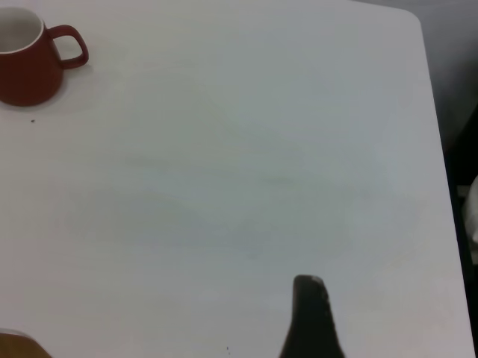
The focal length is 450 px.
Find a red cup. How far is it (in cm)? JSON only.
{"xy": [26, 66], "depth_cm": 49.1}
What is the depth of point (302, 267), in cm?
48.0
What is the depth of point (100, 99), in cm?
56.4
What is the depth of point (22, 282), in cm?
44.5
